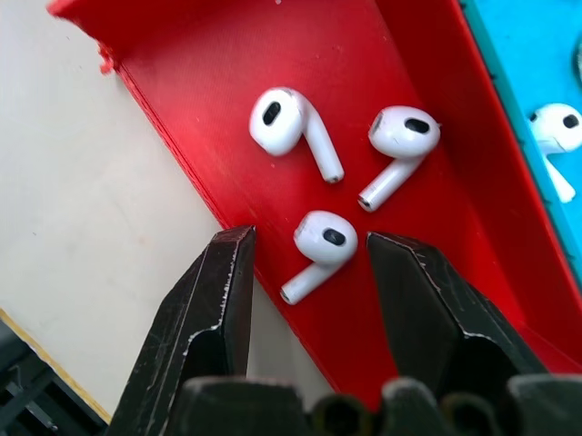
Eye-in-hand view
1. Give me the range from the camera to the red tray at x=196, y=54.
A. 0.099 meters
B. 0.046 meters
A
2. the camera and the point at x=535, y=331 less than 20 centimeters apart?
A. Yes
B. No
A
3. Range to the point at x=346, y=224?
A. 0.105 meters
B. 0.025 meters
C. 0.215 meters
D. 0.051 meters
A
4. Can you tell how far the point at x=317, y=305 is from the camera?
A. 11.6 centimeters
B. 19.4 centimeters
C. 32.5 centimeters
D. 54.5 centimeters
A
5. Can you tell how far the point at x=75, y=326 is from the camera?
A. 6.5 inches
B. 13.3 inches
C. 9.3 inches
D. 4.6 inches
D
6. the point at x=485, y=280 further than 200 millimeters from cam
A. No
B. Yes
A
